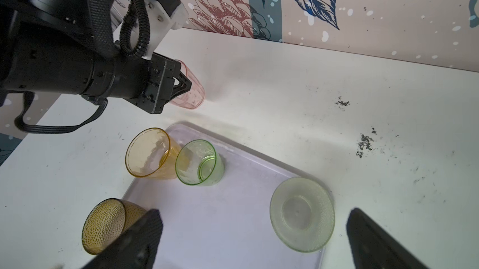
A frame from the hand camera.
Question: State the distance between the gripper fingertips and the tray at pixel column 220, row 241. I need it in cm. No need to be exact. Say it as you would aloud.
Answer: thirty centimetres

